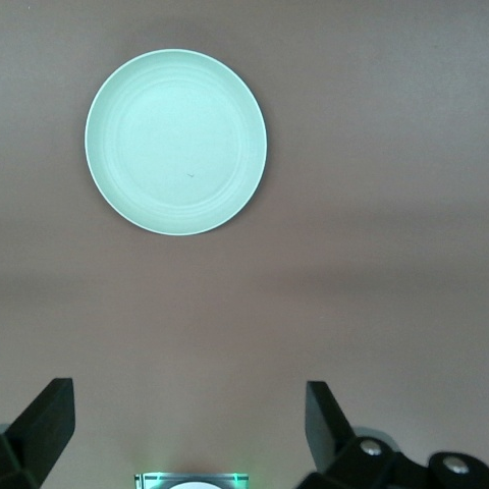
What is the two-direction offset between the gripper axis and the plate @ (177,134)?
3.9 cm left and 16.1 cm up

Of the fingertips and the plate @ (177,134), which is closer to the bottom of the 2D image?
the fingertips

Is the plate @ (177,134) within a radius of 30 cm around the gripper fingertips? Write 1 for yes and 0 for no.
0

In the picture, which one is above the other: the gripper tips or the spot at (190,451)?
the gripper tips

